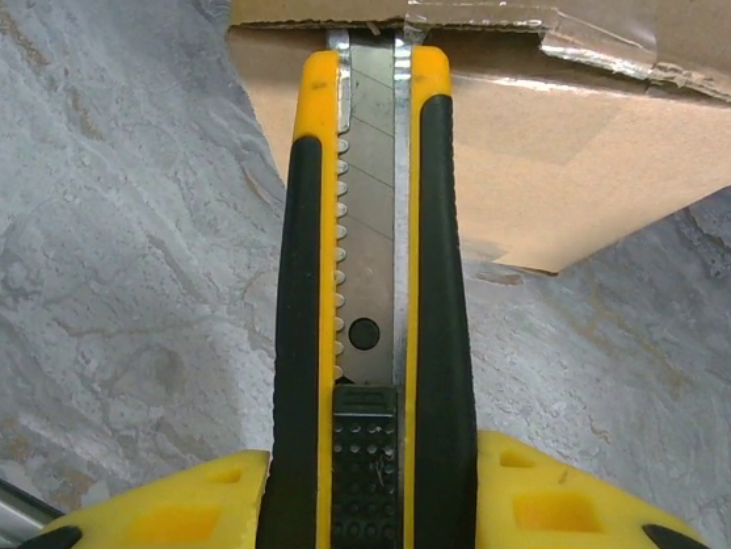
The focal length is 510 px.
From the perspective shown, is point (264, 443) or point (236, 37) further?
point (264, 443)

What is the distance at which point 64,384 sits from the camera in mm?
243

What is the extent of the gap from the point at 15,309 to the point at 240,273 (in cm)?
11.2

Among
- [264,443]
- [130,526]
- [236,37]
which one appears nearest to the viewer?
[130,526]

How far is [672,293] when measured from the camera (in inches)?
10.76

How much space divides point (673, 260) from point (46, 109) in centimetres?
34.5

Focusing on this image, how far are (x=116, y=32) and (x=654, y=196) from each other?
10.95 inches

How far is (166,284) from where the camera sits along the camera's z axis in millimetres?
255

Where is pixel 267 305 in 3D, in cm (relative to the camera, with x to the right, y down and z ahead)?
(-5.0, 1.6, 25.7)

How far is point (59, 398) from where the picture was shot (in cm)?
24.2

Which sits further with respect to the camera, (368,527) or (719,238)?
(719,238)

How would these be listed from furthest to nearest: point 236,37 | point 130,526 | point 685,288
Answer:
point 685,288, point 236,37, point 130,526

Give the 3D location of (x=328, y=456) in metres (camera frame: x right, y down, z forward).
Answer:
(-0.006, 0.028, 0.079)

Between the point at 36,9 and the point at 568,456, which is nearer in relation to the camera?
the point at 568,456

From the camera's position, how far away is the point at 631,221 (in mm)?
177

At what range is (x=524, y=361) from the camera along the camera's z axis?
0.261 metres

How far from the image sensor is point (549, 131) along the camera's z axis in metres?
0.125

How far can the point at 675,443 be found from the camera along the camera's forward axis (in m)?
0.259

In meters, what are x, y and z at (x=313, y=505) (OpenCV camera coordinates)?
(-0.008, 0.034, 0.075)

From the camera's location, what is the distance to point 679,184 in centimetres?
14.4

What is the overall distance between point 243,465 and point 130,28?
283 mm

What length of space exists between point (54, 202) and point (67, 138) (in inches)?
1.40

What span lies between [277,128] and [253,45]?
0.124ft
